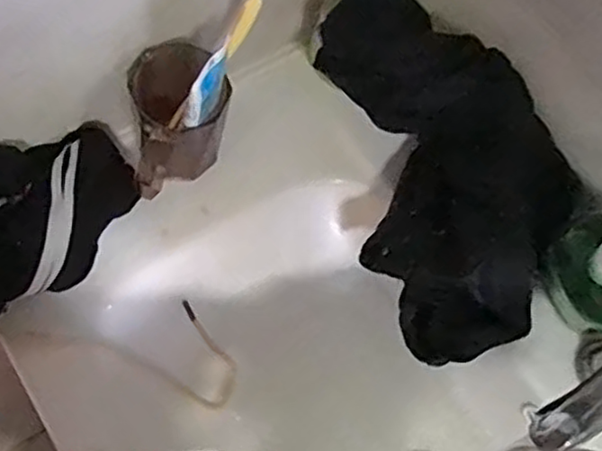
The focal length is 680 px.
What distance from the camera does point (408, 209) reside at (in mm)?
572

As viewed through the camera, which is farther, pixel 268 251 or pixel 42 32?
pixel 268 251

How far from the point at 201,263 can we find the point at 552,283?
291 millimetres

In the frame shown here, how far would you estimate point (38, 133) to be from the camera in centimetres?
53.6

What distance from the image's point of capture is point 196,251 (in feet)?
2.00

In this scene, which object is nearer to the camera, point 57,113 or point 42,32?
point 42,32

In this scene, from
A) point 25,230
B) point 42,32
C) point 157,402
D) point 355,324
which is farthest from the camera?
point 355,324

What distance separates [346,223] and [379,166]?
6.1 cm

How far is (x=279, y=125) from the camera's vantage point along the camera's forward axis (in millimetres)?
637

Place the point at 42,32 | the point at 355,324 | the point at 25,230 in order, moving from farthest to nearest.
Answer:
the point at 355,324
the point at 25,230
the point at 42,32

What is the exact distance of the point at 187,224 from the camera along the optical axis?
1.967 ft

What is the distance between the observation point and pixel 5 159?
0.52 metres

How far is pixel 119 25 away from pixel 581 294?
39.0 centimetres

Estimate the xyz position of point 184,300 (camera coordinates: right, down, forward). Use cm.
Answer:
(-10.7, 6.9, 61.2)

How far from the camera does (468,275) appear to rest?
55.2 centimetres

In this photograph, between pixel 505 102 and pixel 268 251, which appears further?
pixel 268 251

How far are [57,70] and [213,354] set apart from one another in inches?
11.32

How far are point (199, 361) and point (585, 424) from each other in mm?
329

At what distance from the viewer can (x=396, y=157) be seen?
64.4cm

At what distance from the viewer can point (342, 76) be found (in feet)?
1.92

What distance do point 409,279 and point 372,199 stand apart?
10.9cm

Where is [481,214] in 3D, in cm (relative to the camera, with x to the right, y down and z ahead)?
(14.0, -0.7, 55.3)

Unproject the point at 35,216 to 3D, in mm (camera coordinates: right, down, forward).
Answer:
(-215, -8, 533)
